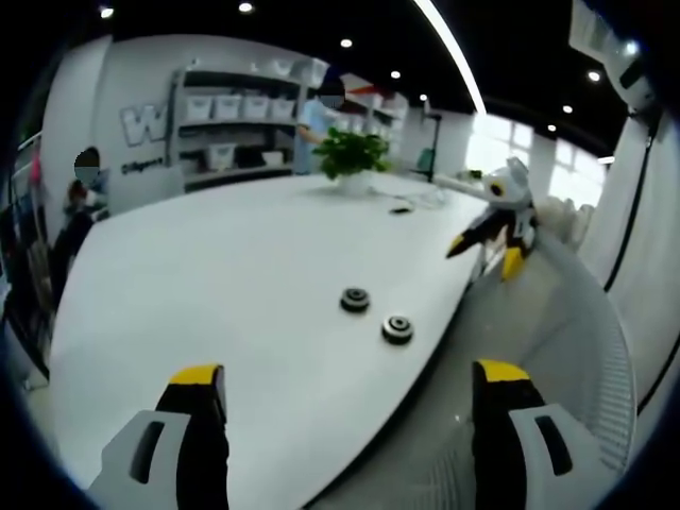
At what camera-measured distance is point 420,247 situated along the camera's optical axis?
559 mm

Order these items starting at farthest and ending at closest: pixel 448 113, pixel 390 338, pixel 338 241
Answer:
pixel 448 113
pixel 338 241
pixel 390 338

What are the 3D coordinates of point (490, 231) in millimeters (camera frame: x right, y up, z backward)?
(247, 50, -328)

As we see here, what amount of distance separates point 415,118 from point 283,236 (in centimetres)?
516.4

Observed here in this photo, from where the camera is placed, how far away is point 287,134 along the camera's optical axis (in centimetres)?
272.4

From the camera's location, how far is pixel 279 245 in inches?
19.09

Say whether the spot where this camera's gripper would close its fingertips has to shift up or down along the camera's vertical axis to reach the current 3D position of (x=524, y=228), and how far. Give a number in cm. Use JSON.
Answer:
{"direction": "up", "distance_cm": 10.6}

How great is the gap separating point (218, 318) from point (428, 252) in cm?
47.9

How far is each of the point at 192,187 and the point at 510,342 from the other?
2860 millimetres

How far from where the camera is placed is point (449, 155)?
4223 millimetres

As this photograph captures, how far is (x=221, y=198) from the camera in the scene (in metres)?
0.829

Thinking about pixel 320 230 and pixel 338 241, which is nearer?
pixel 338 241

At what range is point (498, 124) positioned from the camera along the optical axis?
10.945 feet

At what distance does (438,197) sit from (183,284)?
1.336 m

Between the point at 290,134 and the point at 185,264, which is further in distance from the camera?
the point at 290,134

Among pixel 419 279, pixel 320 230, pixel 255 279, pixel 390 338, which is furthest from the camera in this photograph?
pixel 320 230

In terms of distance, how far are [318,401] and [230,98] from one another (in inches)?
95.56

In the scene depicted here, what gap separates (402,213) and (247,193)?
0.664 meters

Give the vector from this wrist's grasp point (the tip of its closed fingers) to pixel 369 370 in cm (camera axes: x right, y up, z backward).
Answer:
(2.3, -6.6, -12.0)

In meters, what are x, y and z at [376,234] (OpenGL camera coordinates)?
(0.084, 0.071, -0.602)

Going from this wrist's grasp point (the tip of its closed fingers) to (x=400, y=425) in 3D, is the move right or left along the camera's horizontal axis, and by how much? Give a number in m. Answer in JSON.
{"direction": "right", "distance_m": 0.051}

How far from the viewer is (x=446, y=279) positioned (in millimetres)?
429

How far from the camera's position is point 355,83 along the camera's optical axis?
3.104m

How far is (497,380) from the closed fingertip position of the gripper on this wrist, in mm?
77

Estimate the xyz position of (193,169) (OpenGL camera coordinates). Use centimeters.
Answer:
(-174.2, 104.7, -202.1)

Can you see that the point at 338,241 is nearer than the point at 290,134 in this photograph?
Yes

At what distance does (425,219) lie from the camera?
802 millimetres
